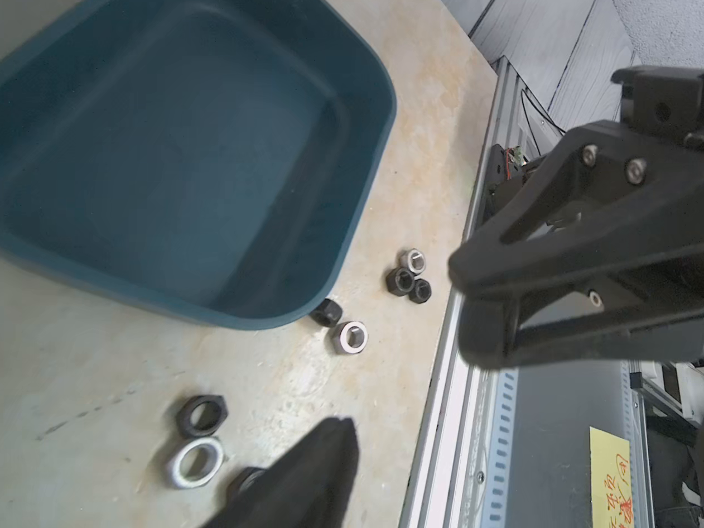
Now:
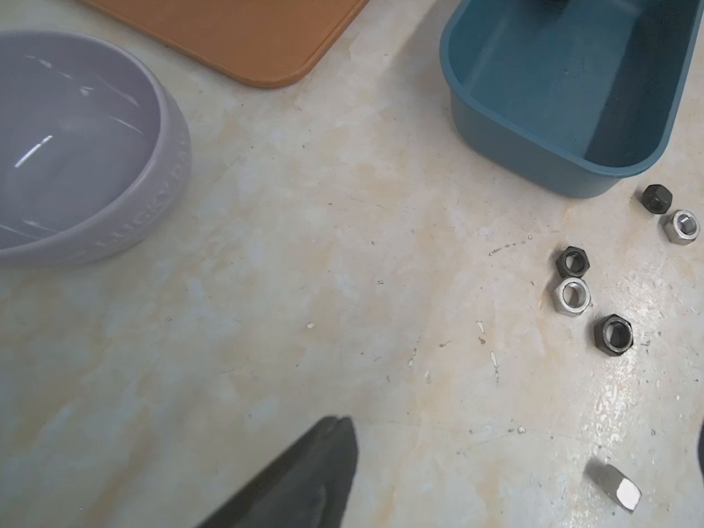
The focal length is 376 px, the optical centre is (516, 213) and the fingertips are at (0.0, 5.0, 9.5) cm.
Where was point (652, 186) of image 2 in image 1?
[322, 301]
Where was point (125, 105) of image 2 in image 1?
out of view
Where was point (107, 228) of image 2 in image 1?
out of view
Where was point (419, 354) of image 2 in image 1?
out of view
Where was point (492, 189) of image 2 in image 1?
[60, 327]
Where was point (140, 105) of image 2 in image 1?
out of view
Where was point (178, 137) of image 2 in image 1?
out of view
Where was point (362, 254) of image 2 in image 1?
out of view
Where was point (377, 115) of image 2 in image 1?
out of view
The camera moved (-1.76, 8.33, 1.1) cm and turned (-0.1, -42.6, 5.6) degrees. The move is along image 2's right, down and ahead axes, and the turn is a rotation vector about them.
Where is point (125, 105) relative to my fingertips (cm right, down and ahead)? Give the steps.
Match in image 1: out of view, so can't triangulate
Estimated depth: about 20.8 cm
Right of the camera: about -21.7 cm
Down from the camera: about -5.7 cm
Offset = (right, down, depth) - fingertips = (-21.7, -5.7, 20.8) - (0.0, 5.0, 9.5) = (-21.7, -10.7, 11.3) cm
Between the fingers? no
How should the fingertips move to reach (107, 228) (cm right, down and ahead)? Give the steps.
Match in image 1: out of view, so can't triangulate
Estimated depth: about 17.1 cm
Right of the camera = (x - centre x) * depth / focal length = (107 - 516) * 17.1 / 376 = -18.6 cm
Down from the camera = (y - centre y) * depth / focal length = (228 - 213) * 17.1 / 376 = 0.7 cm
Offset = (right, down, depth) - fingertips = (-18.6, 0.7, 17.1) - (0.0, 5.0, 9.5) = (-18.6, -4.3, 7.6) cm
Between the fingers? no
